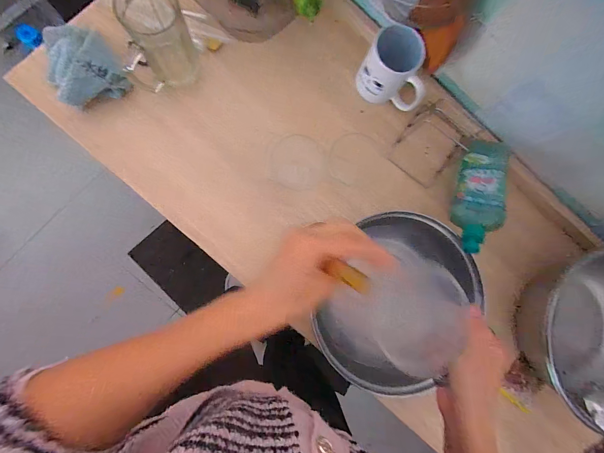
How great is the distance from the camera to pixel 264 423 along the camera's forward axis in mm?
224

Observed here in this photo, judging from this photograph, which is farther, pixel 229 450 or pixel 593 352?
pixel 593 352

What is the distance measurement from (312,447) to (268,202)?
0.357 meters

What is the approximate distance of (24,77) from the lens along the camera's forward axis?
1.498ft

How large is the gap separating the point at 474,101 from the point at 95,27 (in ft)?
2.044

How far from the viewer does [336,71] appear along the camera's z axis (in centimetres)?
51.9

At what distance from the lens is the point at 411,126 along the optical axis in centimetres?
52.3

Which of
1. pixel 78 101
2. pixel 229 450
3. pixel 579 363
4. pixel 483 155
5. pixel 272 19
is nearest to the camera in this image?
pixel 229 450

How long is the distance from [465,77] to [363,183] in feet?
0.773

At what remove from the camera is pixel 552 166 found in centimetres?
60.0

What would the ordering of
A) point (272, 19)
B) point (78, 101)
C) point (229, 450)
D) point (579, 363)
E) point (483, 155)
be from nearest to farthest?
point (229, 450) → point (78, 101) → point (483, 155) → point (272, 19) → point (579, 363)

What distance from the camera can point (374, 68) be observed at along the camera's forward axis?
0.459 m

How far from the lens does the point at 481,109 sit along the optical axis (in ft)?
1.538

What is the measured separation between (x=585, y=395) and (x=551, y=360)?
0.334 feet

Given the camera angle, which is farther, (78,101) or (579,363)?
(579,363)

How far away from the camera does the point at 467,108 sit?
1.589 feet

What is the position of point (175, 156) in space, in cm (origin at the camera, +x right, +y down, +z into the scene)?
(-21.4, -11.9, 48.3)

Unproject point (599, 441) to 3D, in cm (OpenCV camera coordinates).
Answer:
(45.8, 33.1, 44.1)

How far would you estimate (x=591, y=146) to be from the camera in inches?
20.95

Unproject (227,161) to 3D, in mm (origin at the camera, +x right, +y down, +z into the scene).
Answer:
(-128, -113, 494)

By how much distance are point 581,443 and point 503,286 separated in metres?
0.257

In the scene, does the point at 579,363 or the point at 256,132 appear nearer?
the point at 256,132

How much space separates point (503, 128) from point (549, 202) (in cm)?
17.5
